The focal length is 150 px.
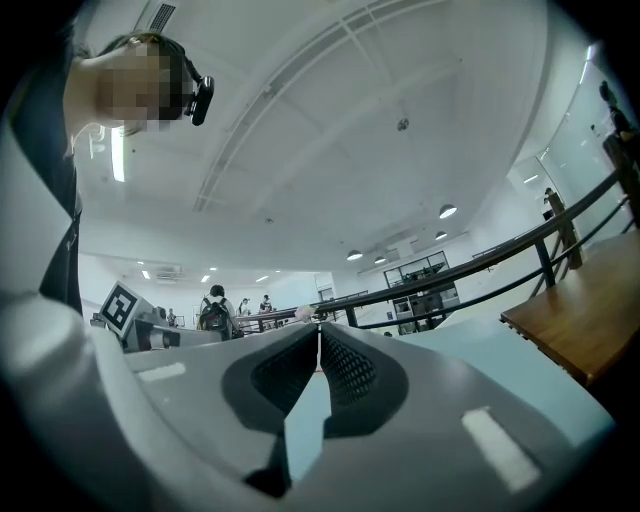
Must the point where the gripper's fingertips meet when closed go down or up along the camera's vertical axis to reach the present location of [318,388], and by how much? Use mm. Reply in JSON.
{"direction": "down", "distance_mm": 435}

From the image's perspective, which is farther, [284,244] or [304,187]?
[284,244]

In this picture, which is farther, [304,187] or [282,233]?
[282,233]

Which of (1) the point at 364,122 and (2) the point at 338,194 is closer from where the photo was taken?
(1) the point at 364,122

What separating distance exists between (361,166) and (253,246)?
3448 mm

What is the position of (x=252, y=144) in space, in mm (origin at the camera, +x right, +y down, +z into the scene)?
(-1182, -1821, 2174)

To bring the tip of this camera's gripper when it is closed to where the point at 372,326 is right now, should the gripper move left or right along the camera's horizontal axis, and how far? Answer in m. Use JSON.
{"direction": "right", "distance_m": 0.394}

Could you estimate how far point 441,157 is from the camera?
2880 millimetres

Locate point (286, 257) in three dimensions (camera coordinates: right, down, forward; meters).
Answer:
(-1.111, 0.243, 4.797)

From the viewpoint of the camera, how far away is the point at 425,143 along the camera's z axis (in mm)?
2568

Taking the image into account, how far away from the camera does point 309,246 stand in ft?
16.715

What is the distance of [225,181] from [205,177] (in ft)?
1.459

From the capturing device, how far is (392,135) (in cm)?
242.9

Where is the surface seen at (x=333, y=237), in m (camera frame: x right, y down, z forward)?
(0.460, -0.460, 5.537)

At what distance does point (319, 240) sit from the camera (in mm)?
5239

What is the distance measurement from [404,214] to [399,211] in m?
0.344

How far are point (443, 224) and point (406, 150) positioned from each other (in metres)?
4.125

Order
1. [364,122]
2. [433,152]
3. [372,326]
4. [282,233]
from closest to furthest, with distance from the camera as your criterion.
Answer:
[372,326] → [364,122] → [433,152] → [282,233]

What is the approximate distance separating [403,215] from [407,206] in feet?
1.651

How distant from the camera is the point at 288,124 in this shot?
202.6cm

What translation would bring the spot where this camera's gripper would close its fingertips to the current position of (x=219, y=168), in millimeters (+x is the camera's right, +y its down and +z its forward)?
(-1783, -1491, 2084)

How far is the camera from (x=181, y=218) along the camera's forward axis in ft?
9.058

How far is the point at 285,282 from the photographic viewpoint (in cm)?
641.4

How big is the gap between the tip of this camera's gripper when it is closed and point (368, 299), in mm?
1052

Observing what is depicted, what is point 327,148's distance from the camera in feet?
8.459

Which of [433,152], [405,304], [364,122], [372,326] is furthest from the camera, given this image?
[405,304]

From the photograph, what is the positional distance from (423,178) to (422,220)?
2.484m
